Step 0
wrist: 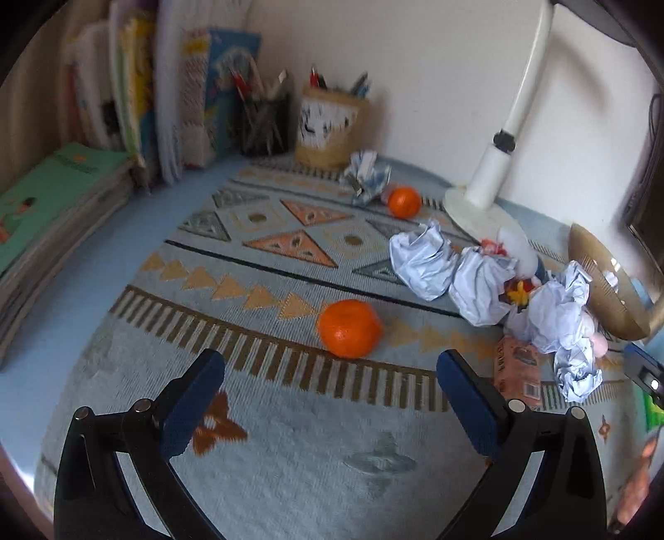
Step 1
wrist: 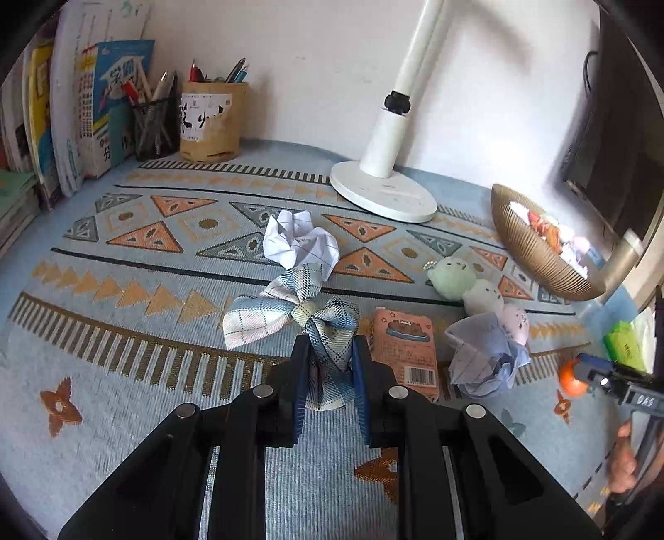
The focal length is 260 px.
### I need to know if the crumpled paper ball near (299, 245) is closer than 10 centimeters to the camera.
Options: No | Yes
No

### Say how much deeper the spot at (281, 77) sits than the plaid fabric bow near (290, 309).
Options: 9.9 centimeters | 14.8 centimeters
14.8 centimeters

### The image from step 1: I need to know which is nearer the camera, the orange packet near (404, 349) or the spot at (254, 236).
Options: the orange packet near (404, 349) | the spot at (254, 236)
the orange packet near (404, 349)

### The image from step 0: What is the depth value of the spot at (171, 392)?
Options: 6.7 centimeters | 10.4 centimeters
6.7 centimeters

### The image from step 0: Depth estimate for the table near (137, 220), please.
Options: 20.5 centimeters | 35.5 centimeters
20.5 centimeters

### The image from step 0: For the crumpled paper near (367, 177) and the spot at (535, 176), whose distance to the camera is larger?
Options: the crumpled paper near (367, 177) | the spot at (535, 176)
the spot at (535, 176)

